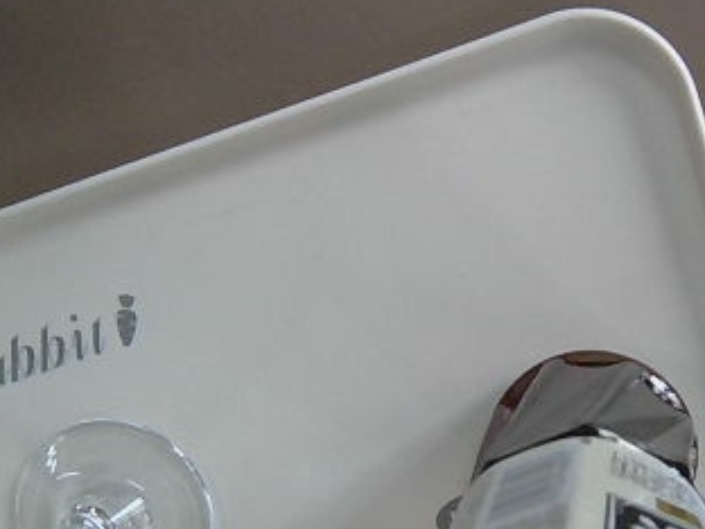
Range to the surface at (202, 306) in millimeters? Use a full sentence.
The distance between the lens and the surface at (202, 306) is 349 mm.
Estimate how far from the lens the surface at (28, 68) is. In millimeters, please. Use a full sentence.
The surface at (28, 68) appears at a camera distance of 357 mm.
How long would a straight line from the surface at (254, 396) to the surface at (111, 412) be in millimeters? Use a full sentence.
The vector from the surface at (254, 396) to the surface at (111, 412) has a length of 50 mm.
The surface at (10, 276): more than 200 mm from the lens or not? Answer yes or no.
yes
How far into the scene is the surface at (254, 396), counting from the camera in millimeters? Use a full sentence.
The z-distance from the camera to the surface at (254, 396) is 347 mm.
What's the depth to the surface at (111, 412) in millimeters? Use a full sentence.
The range from the camera to the surface at (111, 412) is 360 mm.
